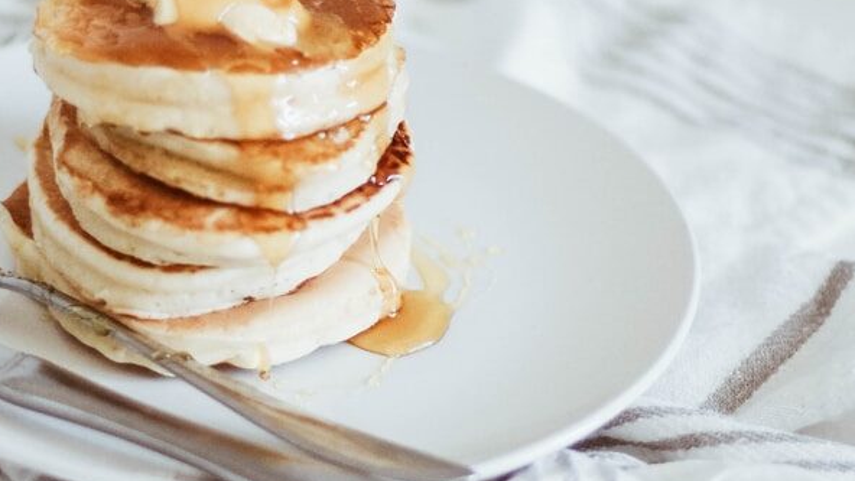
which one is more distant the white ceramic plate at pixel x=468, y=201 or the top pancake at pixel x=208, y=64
The white ceramic plate.

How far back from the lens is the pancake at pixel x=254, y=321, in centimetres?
About 61.2 centimetres.

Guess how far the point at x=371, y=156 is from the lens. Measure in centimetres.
About 61.5 centimetres.

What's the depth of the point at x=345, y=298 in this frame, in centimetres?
About 62.1 centimetres.

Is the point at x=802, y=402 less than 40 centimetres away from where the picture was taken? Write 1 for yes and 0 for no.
0

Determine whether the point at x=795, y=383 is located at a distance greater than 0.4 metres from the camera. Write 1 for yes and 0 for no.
1

